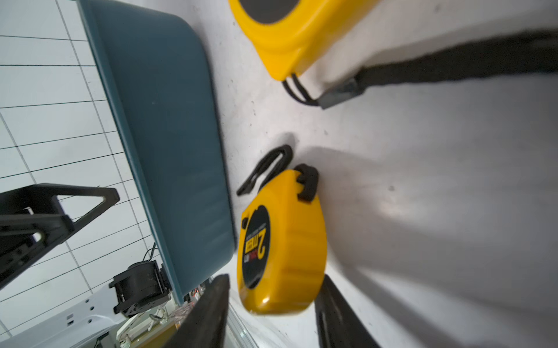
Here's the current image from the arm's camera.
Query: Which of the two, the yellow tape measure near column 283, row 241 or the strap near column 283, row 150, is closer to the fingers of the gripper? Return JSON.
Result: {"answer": "yellow tape measure"}
